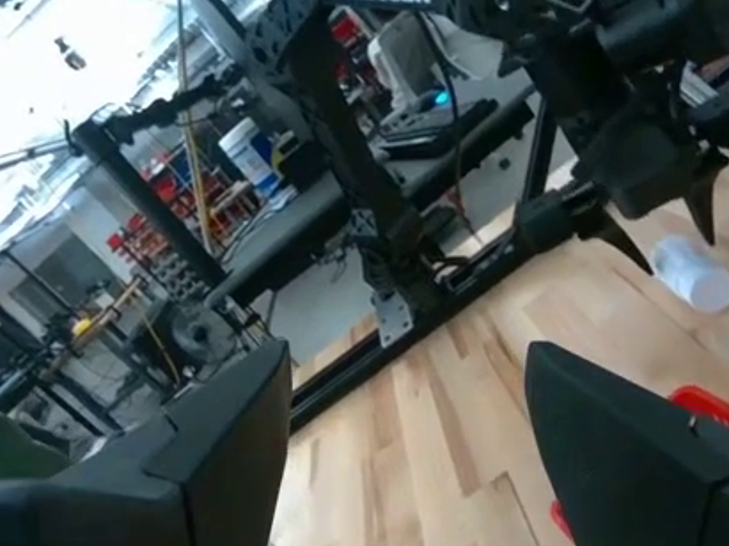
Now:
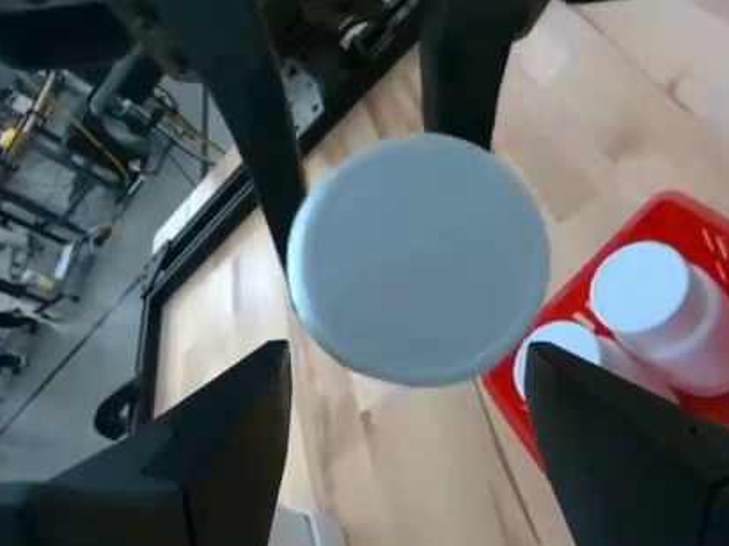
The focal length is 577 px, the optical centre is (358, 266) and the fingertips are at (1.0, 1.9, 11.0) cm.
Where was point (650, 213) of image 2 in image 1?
[677, 398]
